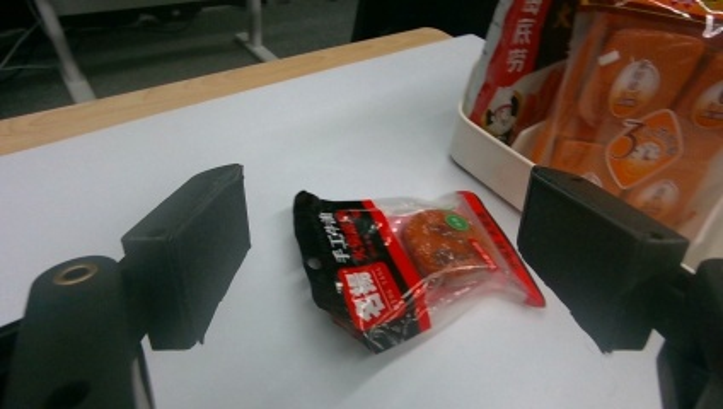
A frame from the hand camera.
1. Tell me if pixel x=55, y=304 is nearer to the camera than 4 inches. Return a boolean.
true
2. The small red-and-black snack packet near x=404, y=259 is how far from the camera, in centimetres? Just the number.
23.6
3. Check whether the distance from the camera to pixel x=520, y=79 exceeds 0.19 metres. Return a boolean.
true
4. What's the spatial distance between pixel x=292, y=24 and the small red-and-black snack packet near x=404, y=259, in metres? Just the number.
2.159
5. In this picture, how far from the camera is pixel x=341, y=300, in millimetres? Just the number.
212
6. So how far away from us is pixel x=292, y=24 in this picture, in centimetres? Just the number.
207.5
